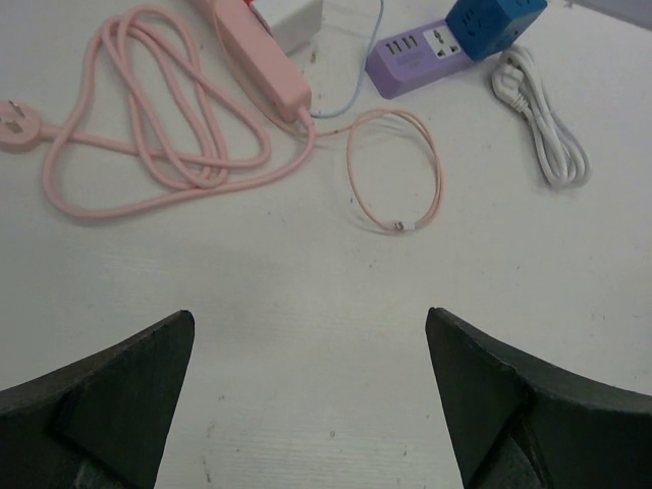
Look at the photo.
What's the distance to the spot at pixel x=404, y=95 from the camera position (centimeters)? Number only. 41.8
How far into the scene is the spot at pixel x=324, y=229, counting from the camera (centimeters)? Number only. 35.5
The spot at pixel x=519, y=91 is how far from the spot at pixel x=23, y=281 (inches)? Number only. 19.7
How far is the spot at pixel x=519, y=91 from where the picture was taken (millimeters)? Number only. 441
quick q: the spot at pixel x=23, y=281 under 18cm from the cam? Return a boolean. False
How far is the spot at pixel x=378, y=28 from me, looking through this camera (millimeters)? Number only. 429
